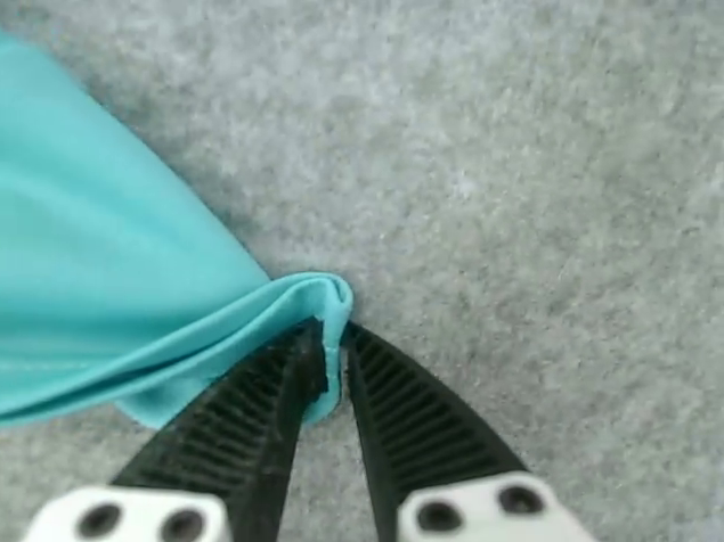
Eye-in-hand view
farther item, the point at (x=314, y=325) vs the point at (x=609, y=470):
the point at (x=609, y=470)
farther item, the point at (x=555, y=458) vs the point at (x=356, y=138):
the point at (x=555, y=458)
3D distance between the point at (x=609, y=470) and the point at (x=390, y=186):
4.0 in
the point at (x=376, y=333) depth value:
4.9 in
